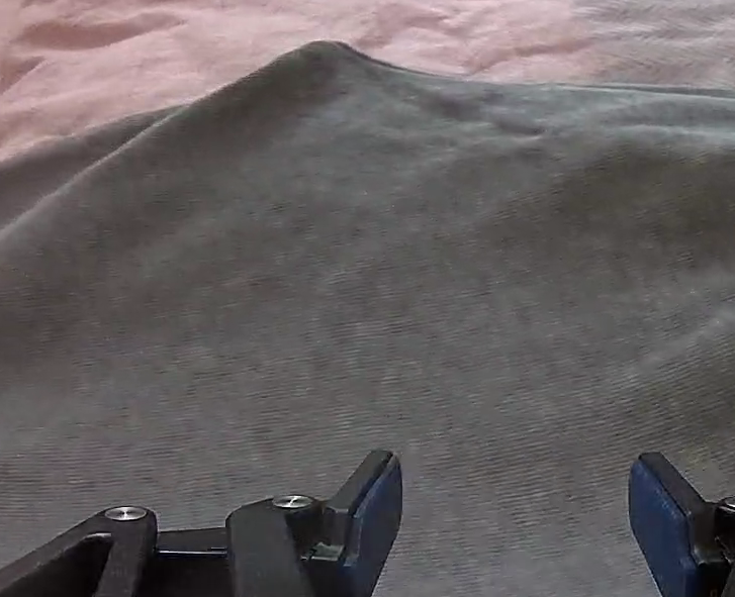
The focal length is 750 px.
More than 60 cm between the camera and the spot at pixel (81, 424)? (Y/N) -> N.
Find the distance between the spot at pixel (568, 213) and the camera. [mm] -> About 270 mm.
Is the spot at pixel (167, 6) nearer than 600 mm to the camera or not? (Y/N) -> Y.
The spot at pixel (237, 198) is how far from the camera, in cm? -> About 30.2 cm.
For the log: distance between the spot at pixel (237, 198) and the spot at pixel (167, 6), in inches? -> About 9.3 in.
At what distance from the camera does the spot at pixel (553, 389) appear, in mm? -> About 242 mm.
